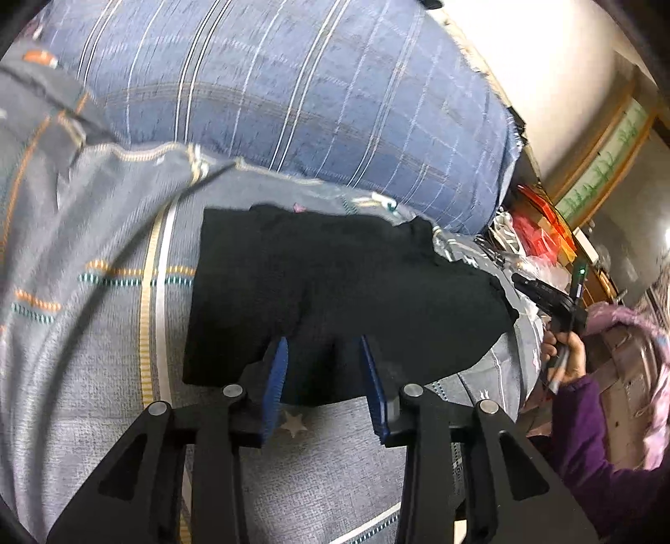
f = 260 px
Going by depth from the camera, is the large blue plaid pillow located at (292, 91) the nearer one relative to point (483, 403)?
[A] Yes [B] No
[B]

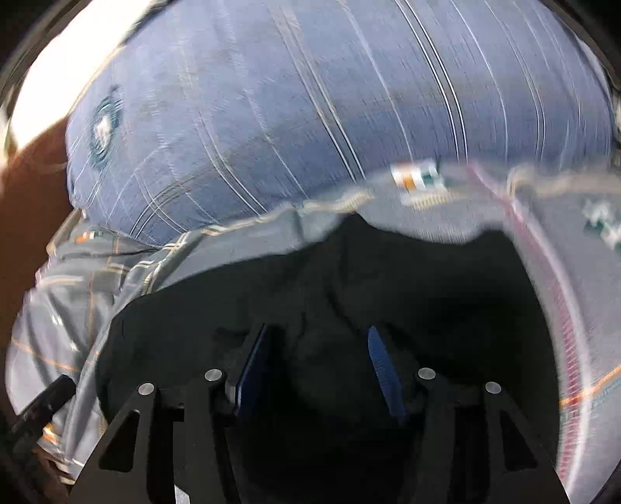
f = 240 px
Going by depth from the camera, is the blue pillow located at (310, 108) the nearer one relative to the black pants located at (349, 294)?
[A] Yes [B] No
[B]

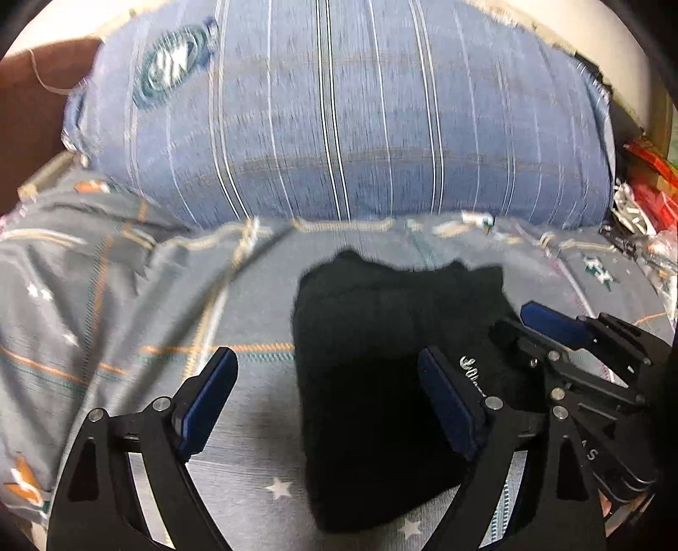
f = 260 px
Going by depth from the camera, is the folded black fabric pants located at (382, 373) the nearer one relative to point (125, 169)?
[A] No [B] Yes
[B]

